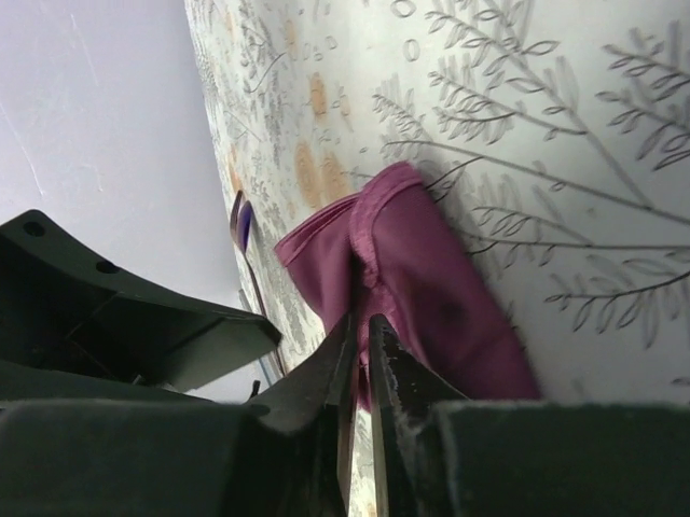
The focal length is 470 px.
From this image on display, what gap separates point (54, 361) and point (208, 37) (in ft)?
1.104

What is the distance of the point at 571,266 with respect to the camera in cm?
9.4

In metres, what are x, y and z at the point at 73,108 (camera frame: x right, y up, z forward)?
(-0.319, 0.177, 0.562)

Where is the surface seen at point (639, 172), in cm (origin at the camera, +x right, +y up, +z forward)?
(4.9, 1.4, 7.4)

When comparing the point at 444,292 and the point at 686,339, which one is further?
the point at 444,292

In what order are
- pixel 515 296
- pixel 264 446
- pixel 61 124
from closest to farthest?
1. pixel 264 446
2. pixel 515 296
3. pixel 61 124

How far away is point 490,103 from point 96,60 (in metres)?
0.578

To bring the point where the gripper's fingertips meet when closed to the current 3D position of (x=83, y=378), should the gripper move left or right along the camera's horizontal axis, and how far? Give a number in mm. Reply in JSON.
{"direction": "left", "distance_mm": 89}

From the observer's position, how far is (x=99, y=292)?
0.189 meters

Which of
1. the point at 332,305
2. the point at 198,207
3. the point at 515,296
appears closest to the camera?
the point at 515,296

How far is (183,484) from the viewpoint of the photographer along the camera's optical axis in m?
0.033

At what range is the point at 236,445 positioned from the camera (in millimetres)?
39

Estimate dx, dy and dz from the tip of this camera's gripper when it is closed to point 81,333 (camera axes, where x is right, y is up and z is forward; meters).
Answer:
(-0.116, -0.011, 0.050)

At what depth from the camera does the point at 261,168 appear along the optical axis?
1.166ft

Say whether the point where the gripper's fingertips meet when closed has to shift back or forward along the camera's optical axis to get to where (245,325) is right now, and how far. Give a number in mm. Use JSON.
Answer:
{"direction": "forward", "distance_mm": 30}

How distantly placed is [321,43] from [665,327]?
159 mm

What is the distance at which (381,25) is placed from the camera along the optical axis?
0.457 ft

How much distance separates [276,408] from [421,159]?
0.090 meters

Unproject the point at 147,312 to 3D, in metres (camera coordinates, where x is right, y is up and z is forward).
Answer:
(-0.078, -0.022, 0.187)

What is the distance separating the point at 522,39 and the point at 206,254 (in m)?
0.690

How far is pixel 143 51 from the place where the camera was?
0.559 metres

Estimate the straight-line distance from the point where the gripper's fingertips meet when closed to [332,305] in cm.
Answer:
1.6

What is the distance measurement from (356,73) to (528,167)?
87mm

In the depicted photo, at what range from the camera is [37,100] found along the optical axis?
1.788 feet

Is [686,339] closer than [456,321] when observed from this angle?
Yes

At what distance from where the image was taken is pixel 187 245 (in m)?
0.711

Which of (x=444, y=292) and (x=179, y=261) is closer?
(x=444, y=292)
